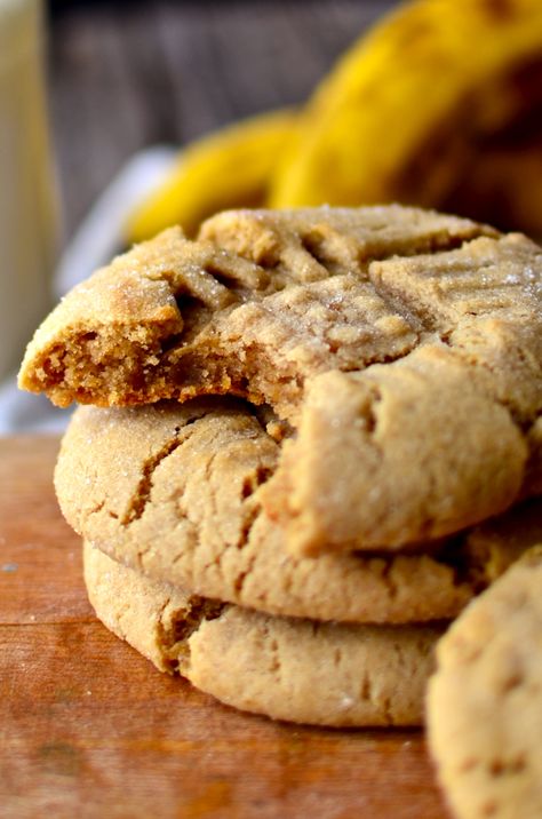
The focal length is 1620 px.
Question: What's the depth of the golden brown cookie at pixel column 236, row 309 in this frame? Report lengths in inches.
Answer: 8.9 inches.

